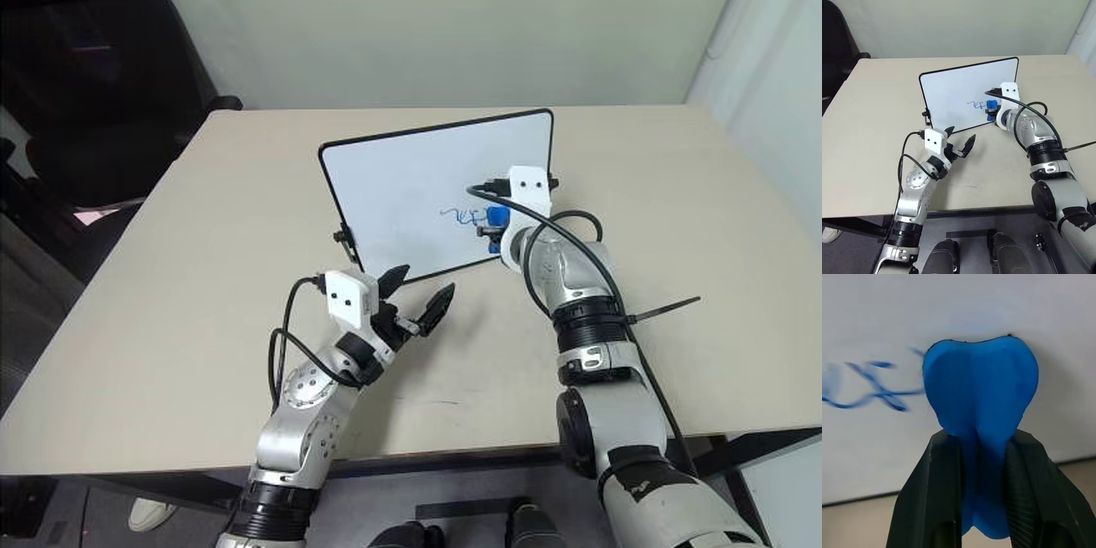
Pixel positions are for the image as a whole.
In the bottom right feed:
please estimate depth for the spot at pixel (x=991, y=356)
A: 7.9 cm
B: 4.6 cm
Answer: A
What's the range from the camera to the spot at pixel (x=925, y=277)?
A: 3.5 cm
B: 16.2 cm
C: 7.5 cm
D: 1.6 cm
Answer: C
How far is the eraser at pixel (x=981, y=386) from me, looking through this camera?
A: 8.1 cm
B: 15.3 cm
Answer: A
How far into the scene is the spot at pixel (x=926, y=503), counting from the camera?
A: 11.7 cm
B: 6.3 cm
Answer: B
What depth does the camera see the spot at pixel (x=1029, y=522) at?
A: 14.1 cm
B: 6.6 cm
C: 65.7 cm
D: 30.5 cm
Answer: B
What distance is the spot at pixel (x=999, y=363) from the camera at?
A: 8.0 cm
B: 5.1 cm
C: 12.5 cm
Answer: A
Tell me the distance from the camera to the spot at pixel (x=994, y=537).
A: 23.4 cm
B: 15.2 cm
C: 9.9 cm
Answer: C
